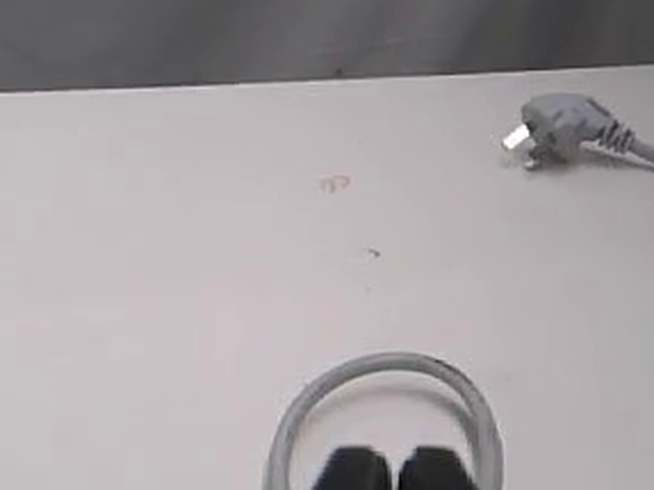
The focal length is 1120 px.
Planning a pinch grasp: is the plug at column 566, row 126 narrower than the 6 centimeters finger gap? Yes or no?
yes
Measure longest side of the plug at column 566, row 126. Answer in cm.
around 5.9 centimeters
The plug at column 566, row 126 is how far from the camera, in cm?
around 57.5 centimeters
